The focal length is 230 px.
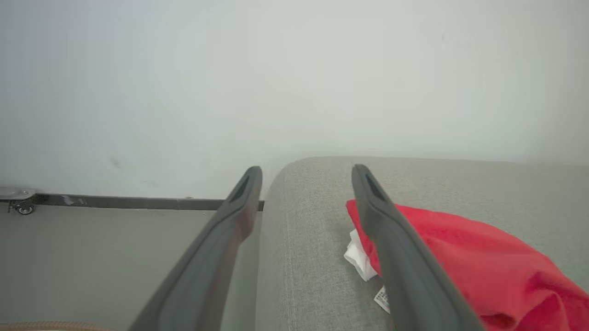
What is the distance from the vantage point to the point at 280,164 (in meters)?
0.730

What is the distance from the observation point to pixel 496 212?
353 mm

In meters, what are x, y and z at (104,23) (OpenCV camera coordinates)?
(-0.439, -0.366, 0.495)

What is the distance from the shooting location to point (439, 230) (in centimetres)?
22.9

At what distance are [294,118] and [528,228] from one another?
1.757ft

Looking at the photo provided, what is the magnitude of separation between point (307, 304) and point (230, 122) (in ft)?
1.768

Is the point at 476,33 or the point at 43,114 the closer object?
the point at 476,33

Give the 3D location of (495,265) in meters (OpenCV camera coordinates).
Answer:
(0.138, 0.057, 0.152)

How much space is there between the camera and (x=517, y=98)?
62.2 cm

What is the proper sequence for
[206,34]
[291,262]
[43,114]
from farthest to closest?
1. [43,114]
2. [206,34]
3. [291,262]

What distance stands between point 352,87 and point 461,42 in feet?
0.911

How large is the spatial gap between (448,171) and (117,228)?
93.8 cm

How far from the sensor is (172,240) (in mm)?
709

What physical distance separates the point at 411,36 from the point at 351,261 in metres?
0.557

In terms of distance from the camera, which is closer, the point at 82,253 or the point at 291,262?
the point at 291,262

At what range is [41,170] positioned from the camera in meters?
0.690

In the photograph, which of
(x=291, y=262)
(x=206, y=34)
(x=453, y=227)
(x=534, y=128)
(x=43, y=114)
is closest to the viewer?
(x=453, y=227)

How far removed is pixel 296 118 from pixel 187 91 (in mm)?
294

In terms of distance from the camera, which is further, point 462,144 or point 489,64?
point 462,144

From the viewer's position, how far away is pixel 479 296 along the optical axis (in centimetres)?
13.6

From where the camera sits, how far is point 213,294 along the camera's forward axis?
0.064 metres

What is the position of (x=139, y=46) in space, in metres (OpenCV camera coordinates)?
(-0.372, -0.326, 0.525)

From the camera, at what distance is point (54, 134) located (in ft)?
2.070
